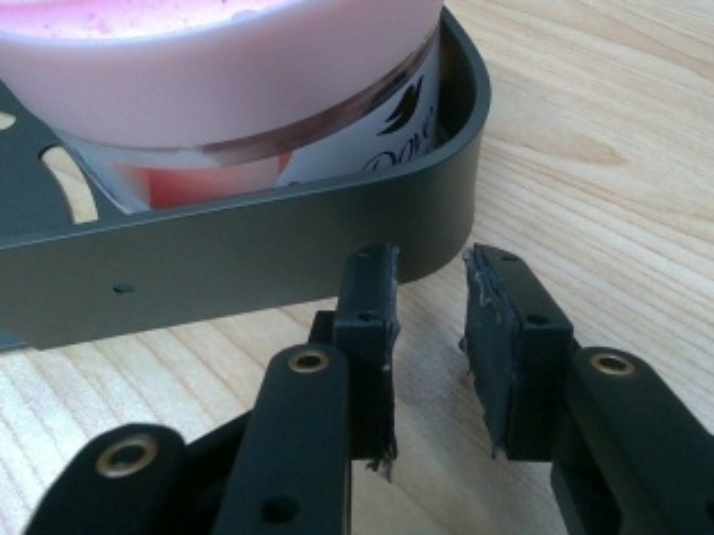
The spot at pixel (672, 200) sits 13.1 cm from the camera.
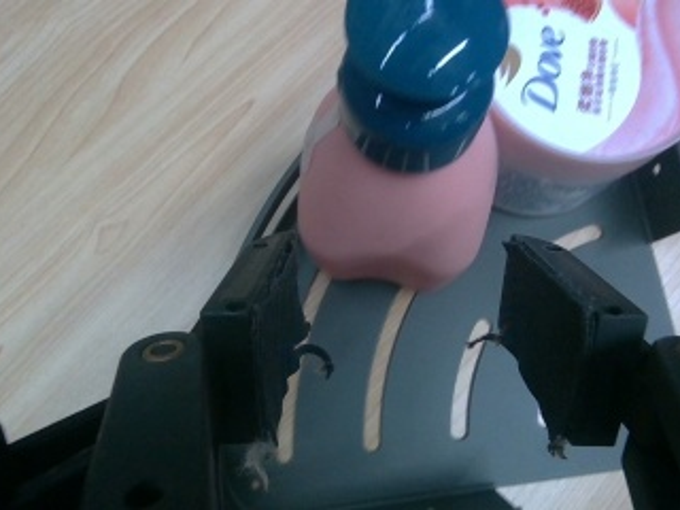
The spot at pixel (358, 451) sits 21.1 cm from the camera.
